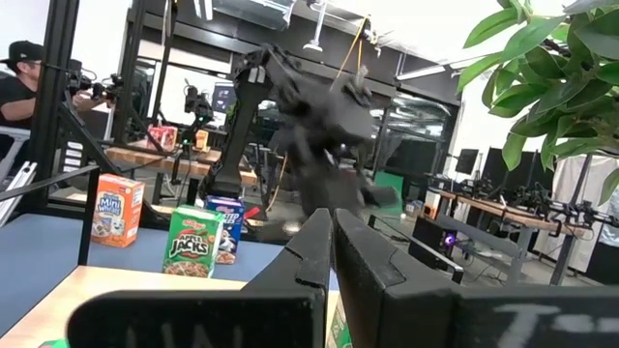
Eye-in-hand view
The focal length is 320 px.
In 3D, how far are the fingertips from the green cereal box at (196, 223)? Report lengths in millimeters.
419 mm

